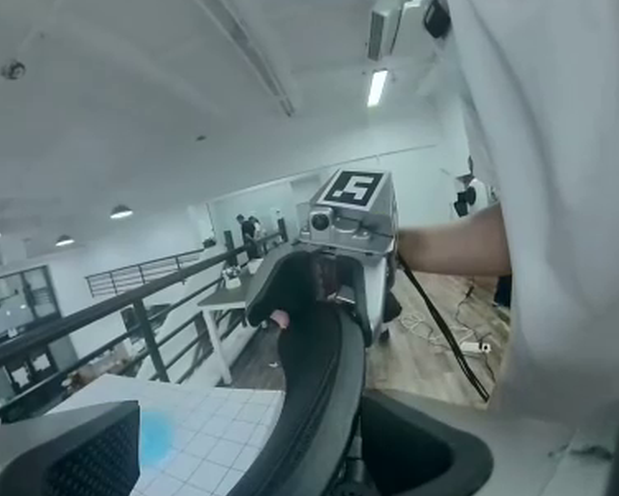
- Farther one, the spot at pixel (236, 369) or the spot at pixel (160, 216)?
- The spot at pixel (160, 216).
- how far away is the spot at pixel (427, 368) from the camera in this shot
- Approximately 1.65 metres.
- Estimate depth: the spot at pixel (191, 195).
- Approximately 4.91 metres.
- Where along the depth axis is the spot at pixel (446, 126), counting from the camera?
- Approximately 4.47 metres.
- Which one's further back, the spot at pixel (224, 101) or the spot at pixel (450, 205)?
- The spot at pixel (450, 205).
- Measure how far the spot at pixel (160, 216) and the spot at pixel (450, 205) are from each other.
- Approximately 5.93 metres.
